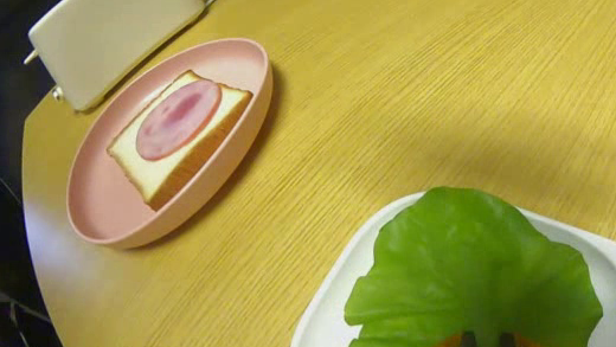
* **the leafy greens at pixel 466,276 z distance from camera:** 5.7 inches.
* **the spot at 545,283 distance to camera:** 5.0 inches.
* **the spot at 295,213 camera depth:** 8.7 inches.
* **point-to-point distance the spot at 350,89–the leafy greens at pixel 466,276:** 7.1 inches.
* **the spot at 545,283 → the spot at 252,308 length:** 5.7 inches.
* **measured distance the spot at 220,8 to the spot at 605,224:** 21.1 inches.
